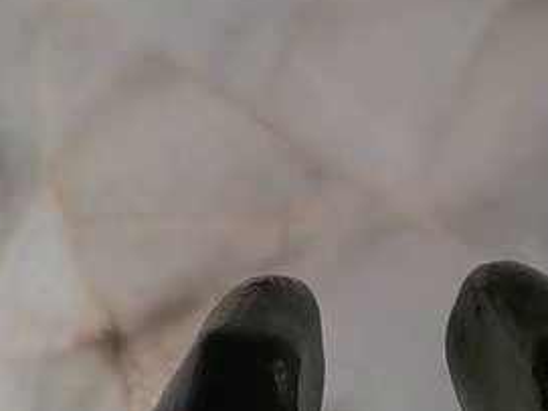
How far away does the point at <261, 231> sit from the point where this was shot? about 67.9 centimeters
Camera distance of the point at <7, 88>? about 71.5 centimeters
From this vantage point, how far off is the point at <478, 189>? about 67.8 centimeters
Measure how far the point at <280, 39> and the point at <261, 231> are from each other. about 16.6 centimeters
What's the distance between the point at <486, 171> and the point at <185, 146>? about 25.2 centimeters
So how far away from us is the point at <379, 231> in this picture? about 67.5 centimeters
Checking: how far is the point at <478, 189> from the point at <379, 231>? about 9.1 centimeters
